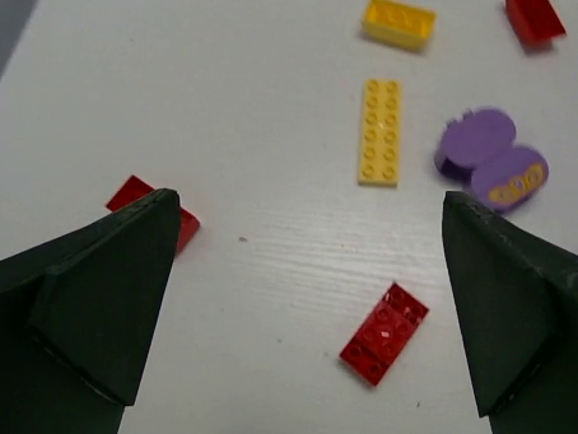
### In the real world, how wide is the small red lego at (385, 331) in cm?
3.0

### Along the viewing direction, how far away is the purple lego at (507, 178) in cm?
37.4

### How far into the scene is the small red lego at (385, 331), counting from the camera in cm?
34.0

